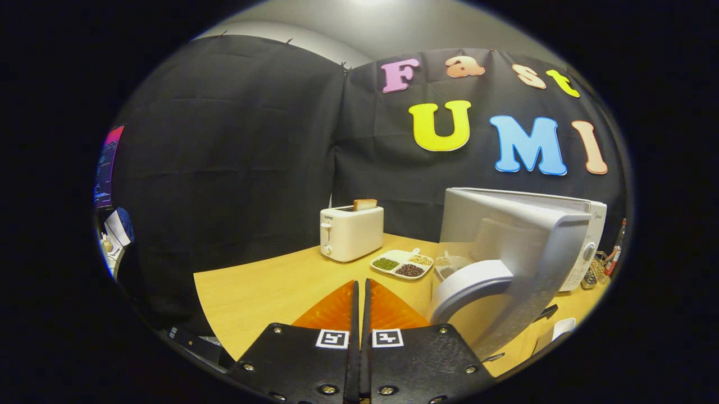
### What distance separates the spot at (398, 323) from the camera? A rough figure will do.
8 cm.

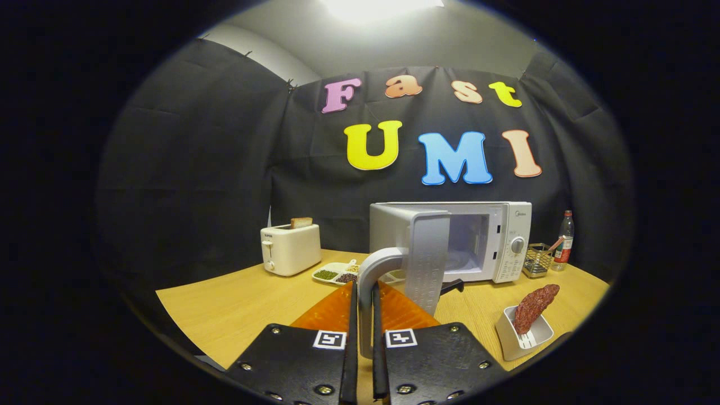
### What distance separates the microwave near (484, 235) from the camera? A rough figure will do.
41 cm.

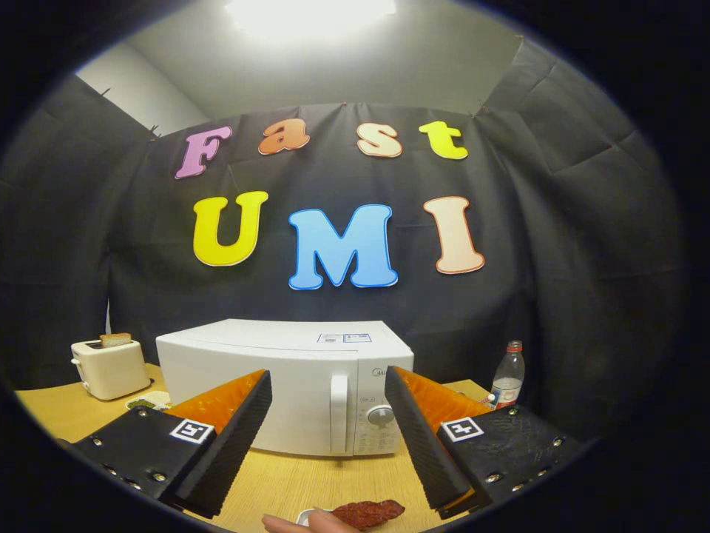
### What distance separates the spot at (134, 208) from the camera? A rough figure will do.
73 cm.

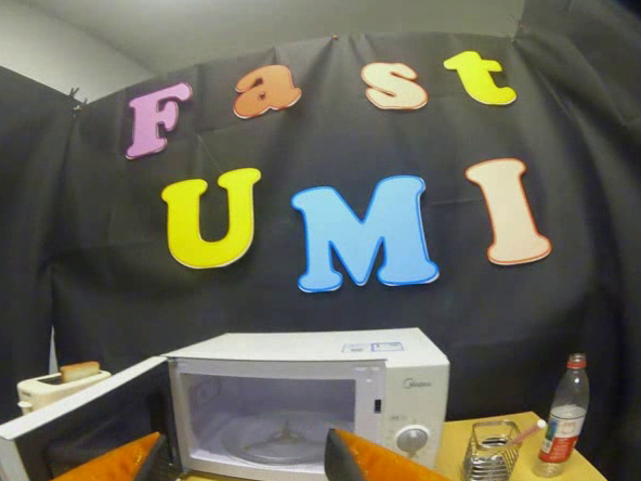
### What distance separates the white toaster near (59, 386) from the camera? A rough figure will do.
48 cm.

